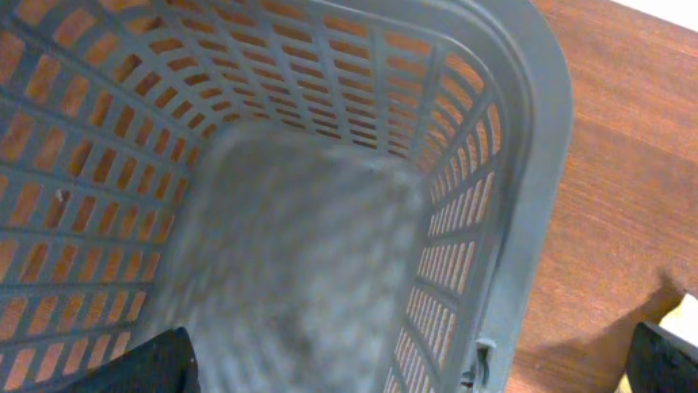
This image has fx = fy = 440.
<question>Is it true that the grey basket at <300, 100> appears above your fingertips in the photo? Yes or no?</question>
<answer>yes</answer>
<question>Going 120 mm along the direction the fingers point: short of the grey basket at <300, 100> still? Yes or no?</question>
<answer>yes</answer>
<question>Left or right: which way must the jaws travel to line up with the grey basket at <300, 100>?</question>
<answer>left</answer>
